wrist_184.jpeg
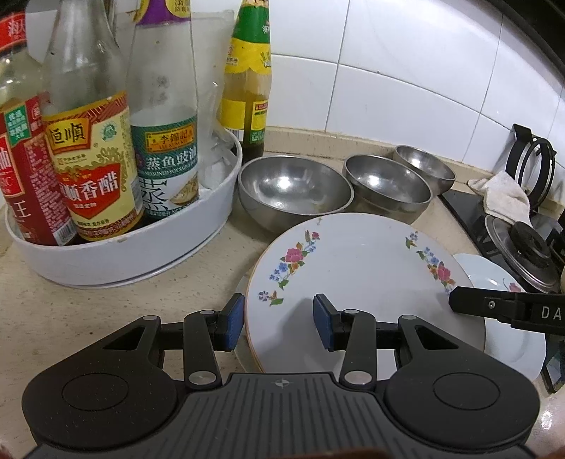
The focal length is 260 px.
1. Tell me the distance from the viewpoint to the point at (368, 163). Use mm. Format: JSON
{"estimate_mm": 322}
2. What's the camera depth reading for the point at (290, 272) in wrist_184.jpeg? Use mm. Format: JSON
{"estimate_mm": 175}
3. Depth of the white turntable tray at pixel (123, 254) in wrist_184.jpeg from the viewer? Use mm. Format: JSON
{"estimate_mm": 170}
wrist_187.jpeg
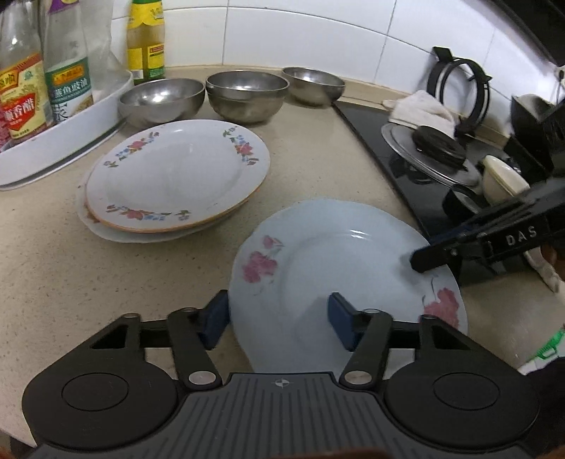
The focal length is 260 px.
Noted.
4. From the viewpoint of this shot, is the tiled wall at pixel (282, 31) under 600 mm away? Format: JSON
{"estimate": true}
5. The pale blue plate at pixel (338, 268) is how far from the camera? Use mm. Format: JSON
{"estimate_mm": 176}
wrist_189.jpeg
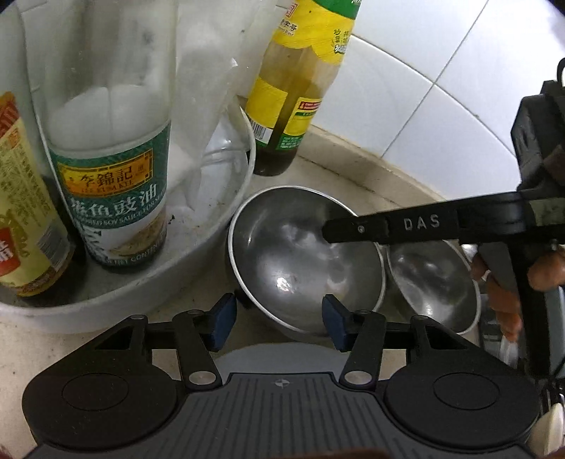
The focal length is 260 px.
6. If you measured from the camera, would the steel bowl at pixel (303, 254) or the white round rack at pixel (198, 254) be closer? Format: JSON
{"estimate": "white round rack"}
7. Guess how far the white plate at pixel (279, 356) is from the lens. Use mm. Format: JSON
{"estimate_mm": 145}
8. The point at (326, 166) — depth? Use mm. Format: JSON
{"estimate_mm": 326}
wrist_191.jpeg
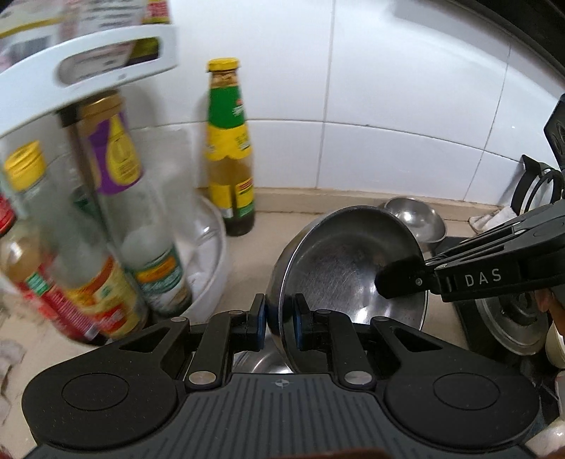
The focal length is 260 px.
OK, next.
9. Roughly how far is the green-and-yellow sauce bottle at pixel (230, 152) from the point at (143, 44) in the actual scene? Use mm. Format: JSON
{"estimate_mm": 193}
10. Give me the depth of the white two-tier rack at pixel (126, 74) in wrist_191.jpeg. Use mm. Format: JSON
{"estimate_mm": 126}
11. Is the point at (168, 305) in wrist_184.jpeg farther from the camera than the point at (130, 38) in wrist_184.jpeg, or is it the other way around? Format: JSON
{"estimate": "point at (168, 305) in wrist_184.jpeg"}
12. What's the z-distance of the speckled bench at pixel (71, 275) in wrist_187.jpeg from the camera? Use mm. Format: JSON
{"estimate_mm": 154}
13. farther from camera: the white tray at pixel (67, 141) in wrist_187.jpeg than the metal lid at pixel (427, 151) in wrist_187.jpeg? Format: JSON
{"estimate": false}
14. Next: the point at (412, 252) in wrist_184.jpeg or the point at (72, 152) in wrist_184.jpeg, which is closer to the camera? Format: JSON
{"estimate": "point at (72, 152) in wrist_184.jpeg"}
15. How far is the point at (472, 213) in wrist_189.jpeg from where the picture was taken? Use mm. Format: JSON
{"estimate_mm": 109}
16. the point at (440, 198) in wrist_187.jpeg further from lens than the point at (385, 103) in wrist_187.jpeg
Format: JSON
{"estimate": false}
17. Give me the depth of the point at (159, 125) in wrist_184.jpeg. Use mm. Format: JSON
{"estimate_mm": 164}
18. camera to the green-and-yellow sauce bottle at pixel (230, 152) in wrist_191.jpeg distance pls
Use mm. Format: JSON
{"estimate_mm": 320}
